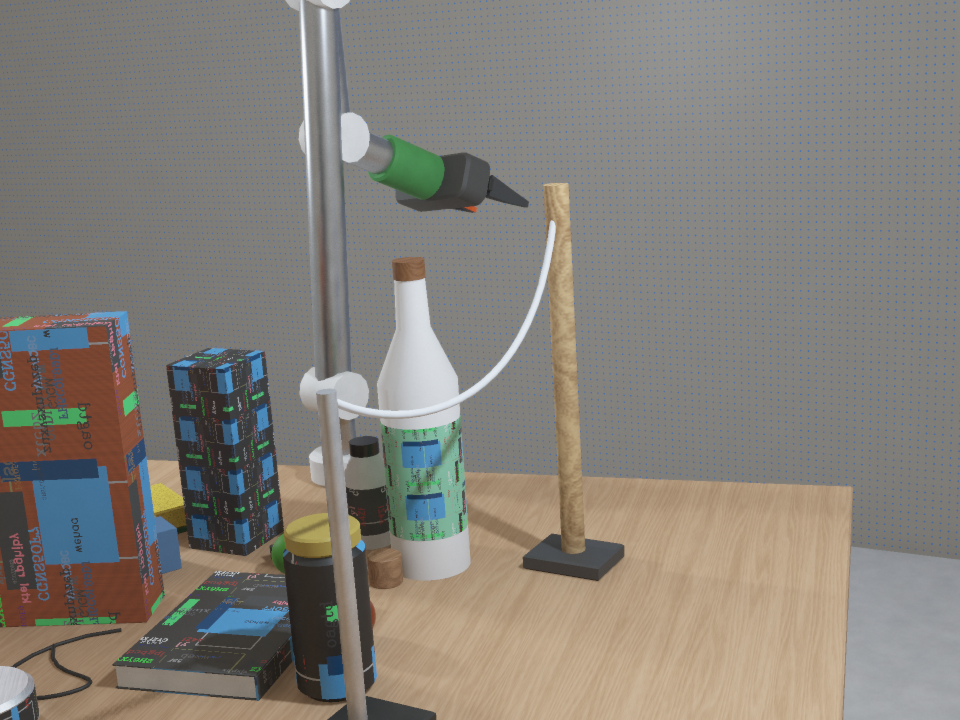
distant one of the jar @ <321, 607>, the surface at <871, 565> - the surface at <871, 565>
the box @ <226, 450> z-depth - 4.3 feet
the cylinder @ <385, 568> observed depth - 4.0 feet
depth of the surface at <949, 133> - 10.0 feet
closer to camera (the surface at <655, 307> vs the surface at <4, 621>) - the surface at <4, 621>
distance from the bottle @ <423, 440> to the cylinder @ <385, 568> - 0.4 feet
the surface at <290, 361> vs the bottle @ <423, 440> nearer - the bottle @ <423, 440>
closest between the surface at <326, 122> and the surface at <140, 443> - the surface at <140, 443>
